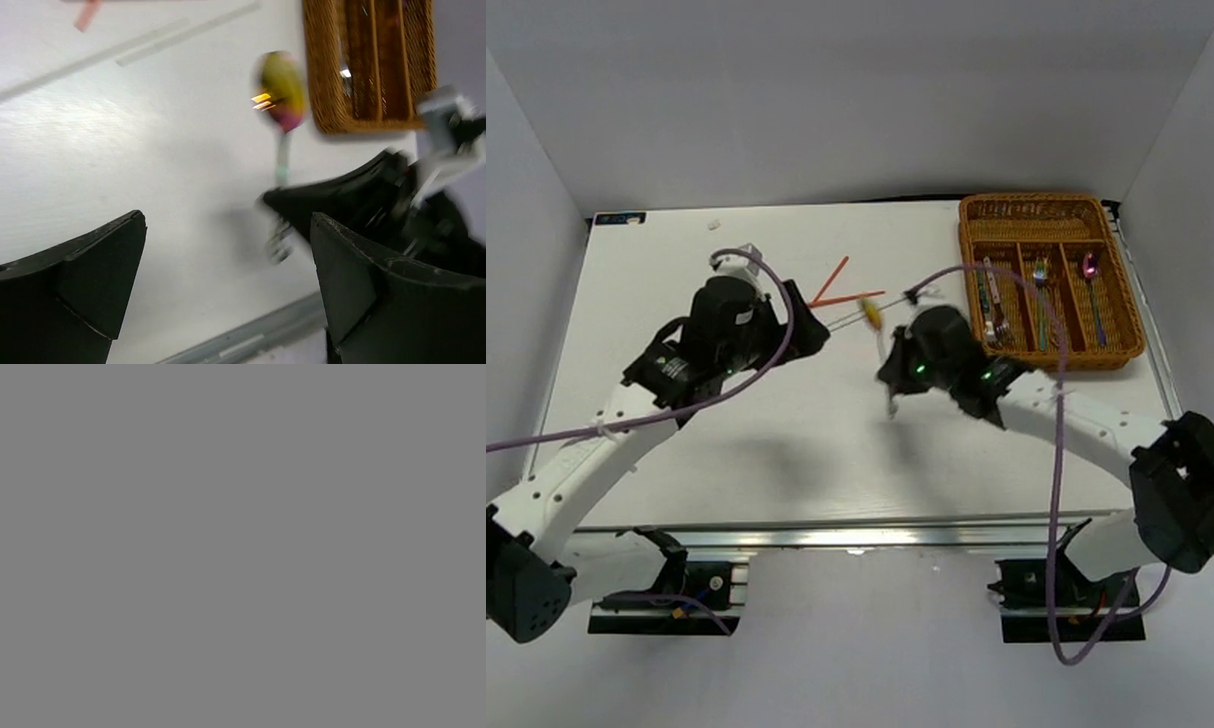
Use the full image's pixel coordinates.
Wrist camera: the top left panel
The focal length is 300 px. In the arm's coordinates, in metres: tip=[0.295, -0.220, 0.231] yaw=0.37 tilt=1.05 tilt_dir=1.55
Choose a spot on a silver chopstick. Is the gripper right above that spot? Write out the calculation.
Silver chopstick: at (189, 34)
Spot straight below the gripper: (126, 207)
Offset right in the picture ≈ 0.071 m
Offset up in the picture ≈ 0.216 m
Picture right, in the arm's axes = (cos(yaw), sin(yaw)) = (cos(0.37), sin(0.37)) = (0.932, 0.362)
Picture up, in the arm's axes = (-sin(yaw), cos(yaw)) = (-0.362, 0.932)
Move = offset right × picture right + offset up × picture up = 0.071 × (0.932, 0.362) + 0.216 × (-0.362, 0.932) = (-0.012, 0.227) m
New position = tip + move = (0.295, -0.220) + (-0.012, 0.227) = (0.283, 0.007) m
Distance to move = √((-0.012)² + 0.227²) = 0.227 m
Lined up (within 0.02 m)? 0.227 ≥ 0.02, so no
